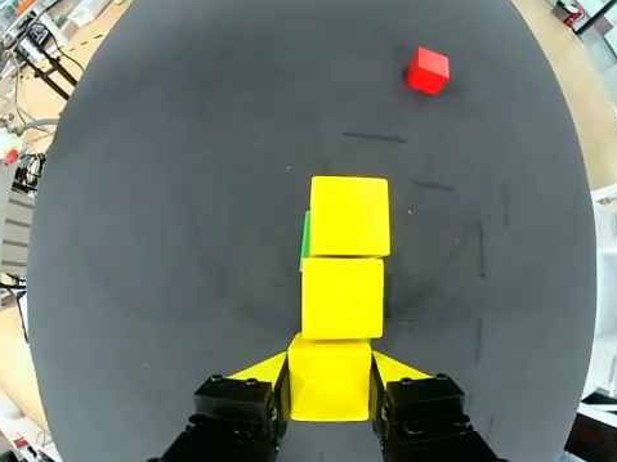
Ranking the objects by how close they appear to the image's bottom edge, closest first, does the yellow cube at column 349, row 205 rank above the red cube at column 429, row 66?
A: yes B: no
A: yes
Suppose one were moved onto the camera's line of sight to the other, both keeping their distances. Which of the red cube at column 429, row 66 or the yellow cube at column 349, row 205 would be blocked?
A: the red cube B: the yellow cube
A: the red cube
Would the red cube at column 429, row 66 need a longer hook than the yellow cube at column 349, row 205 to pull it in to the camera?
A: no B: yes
B: yes
